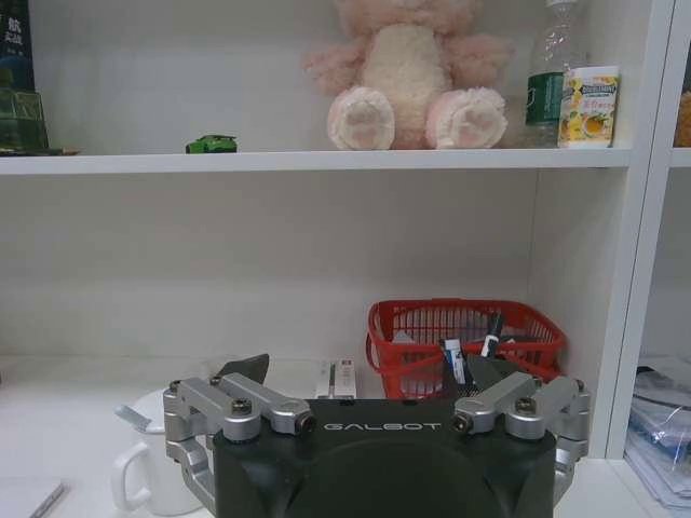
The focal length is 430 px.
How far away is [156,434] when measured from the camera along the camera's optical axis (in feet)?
1.303

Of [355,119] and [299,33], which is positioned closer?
[355,119]

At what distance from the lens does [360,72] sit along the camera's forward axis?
515 millimetres

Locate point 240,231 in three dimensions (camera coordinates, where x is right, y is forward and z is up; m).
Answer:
(-0.176, 0.698, 0.055)

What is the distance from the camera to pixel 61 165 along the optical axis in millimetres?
446

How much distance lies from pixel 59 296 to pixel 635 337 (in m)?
0.868

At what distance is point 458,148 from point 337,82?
178 mm

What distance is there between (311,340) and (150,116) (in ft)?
1.462

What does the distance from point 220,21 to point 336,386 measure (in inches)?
22.18

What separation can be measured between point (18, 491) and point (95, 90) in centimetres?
55.7

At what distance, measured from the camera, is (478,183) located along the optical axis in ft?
2.153

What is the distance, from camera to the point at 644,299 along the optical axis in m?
0.442

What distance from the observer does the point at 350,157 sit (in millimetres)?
426

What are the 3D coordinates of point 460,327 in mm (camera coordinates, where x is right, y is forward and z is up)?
(184, 695, -102)

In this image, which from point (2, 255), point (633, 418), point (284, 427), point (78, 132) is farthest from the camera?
point (2, 255)

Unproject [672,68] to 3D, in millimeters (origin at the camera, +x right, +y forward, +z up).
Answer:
(299, 390, 182)

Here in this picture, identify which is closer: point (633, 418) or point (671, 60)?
point (671, 60)

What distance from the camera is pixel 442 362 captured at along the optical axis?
52.3cm

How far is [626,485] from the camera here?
450 mm

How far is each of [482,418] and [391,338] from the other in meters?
0.569

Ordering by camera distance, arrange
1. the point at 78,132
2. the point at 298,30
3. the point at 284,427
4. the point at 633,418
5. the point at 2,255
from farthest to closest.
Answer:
the point at 2,255
the point at 78,132
the point at 298,30
the point at 633,418
the point at 284,427

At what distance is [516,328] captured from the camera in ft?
2.208

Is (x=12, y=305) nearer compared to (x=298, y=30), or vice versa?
(x=298, y=30)
